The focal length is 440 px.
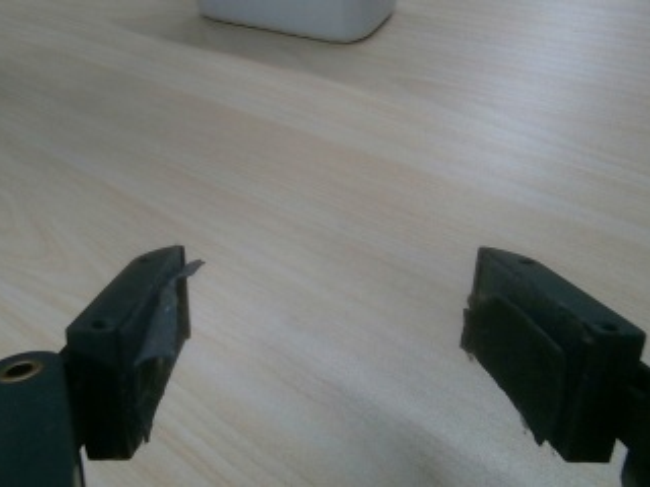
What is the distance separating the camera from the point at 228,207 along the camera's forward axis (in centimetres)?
20.5

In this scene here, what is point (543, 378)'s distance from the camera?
0.077 m

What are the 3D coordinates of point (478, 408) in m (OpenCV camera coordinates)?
(0.049, 0.053, 0.146)

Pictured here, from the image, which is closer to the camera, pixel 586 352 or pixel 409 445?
pixel 586 352

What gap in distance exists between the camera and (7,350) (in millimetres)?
164

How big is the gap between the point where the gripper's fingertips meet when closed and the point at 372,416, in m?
0.062

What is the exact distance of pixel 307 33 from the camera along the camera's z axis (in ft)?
0.950

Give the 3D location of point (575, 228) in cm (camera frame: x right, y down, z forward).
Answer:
(10.2, -0.6, 18.8)

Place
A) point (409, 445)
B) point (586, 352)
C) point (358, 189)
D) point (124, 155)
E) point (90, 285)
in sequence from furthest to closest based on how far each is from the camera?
1. point (124, 155)
2. point (358, 189)
3. point (90, 285)
4. point (409, 445)
5. point (586, 352)

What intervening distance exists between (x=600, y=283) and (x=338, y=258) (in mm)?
98

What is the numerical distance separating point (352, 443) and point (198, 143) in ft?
0.559

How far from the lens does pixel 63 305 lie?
0.176 m

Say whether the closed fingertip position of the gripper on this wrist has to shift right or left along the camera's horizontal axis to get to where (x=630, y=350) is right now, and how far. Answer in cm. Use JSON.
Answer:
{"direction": "right", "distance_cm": 4.6}

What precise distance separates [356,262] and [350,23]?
172 millimetres

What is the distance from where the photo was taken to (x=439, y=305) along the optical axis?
16.9cm

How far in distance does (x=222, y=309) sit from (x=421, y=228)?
0.090 m

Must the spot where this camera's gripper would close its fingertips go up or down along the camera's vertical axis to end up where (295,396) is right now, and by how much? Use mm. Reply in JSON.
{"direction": "down", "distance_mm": 46}

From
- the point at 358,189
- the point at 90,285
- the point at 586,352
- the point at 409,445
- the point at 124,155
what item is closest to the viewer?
the point at 586,352

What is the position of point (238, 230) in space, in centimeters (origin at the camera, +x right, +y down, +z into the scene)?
(-3.9, -0.6, 19.6)

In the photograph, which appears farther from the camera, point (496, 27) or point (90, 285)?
point (496, 27)

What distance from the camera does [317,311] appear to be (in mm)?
169

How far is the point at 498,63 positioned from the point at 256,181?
0.160 metres

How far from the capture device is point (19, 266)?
190 mm

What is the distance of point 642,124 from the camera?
0.737 feet

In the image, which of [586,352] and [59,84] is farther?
[59,84]

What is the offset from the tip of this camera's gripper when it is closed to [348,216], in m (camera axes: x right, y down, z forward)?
(0.011, -0.019, 0.085)

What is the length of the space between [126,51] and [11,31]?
12.7 centimetres
